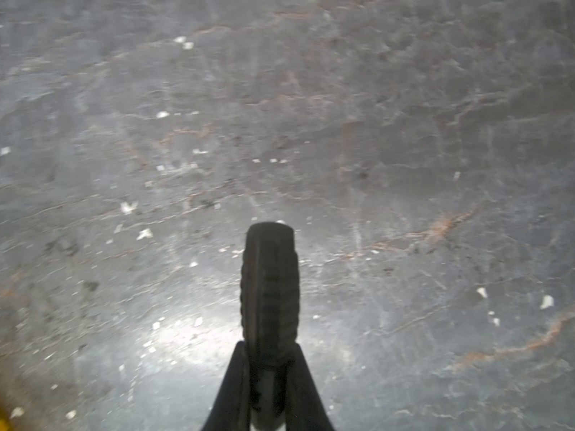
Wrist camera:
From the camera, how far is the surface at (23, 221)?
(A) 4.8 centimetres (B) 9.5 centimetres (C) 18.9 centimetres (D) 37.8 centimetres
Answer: C
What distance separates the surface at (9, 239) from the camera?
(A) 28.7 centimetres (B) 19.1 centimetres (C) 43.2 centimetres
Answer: B
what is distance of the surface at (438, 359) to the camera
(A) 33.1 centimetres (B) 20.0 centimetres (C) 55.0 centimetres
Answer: B
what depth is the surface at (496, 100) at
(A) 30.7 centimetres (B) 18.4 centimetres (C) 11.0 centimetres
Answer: B
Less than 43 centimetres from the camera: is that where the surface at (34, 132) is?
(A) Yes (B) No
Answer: A
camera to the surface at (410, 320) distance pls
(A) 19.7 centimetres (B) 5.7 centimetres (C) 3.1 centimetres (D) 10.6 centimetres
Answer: A
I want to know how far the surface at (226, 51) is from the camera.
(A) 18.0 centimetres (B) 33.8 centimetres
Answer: A
